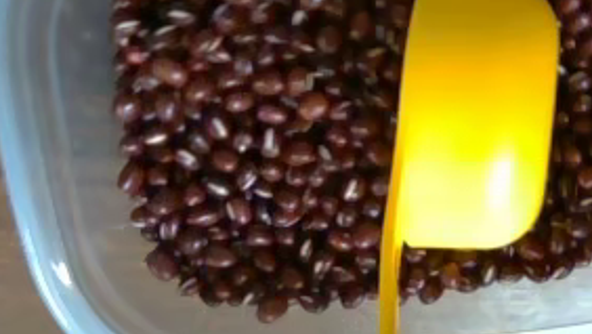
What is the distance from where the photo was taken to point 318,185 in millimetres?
179

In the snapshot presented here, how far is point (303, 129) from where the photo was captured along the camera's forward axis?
0.177 metres

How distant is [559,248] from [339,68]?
0.076 metres

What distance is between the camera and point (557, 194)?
6.85 inches

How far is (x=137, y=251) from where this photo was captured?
226mm

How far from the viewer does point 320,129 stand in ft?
0.581

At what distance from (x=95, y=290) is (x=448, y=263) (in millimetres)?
116

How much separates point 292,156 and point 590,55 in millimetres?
82

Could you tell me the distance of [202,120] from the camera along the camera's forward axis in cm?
18.2

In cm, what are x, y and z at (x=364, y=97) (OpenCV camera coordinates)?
(1.8, -1.7, 17.2)

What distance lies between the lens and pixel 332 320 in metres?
0.229

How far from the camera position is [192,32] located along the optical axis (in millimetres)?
179

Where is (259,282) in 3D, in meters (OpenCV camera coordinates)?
(-0.009, 0.031, 0.189)

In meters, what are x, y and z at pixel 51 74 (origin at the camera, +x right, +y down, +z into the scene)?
(-0.069, -0.027, 0.210)

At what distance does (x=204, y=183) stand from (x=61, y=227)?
62mm

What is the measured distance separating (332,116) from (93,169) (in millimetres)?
83

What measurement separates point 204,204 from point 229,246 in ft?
0.044

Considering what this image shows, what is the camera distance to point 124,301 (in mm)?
231
